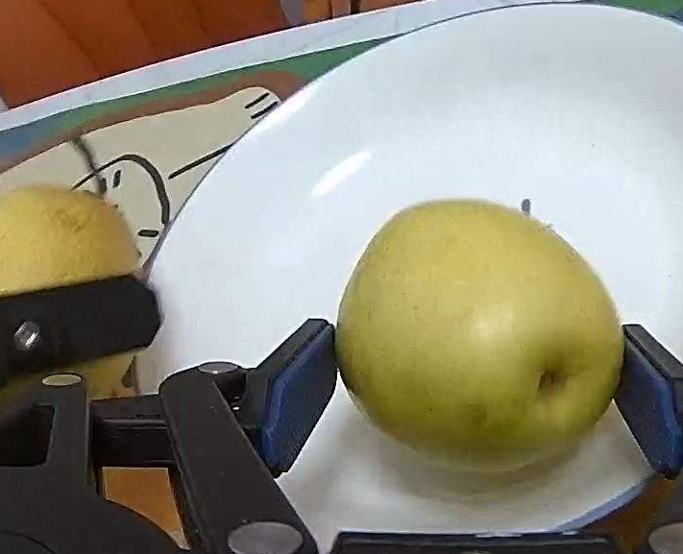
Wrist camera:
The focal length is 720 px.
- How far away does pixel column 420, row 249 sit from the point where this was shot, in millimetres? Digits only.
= 127
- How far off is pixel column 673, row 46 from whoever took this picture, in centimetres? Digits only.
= 19.8
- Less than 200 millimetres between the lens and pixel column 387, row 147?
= no
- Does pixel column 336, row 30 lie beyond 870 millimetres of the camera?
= no
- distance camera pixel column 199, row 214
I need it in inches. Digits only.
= 9.9
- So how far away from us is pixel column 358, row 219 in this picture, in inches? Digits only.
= 10.0
